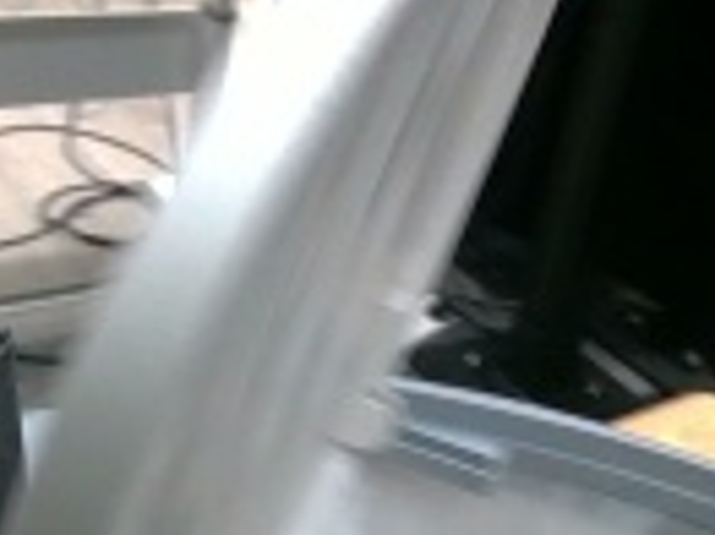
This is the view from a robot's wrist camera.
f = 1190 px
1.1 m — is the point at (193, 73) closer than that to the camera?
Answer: No
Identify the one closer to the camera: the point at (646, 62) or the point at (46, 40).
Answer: The point at (646, 62)
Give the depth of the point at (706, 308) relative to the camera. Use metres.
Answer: 1.66 m
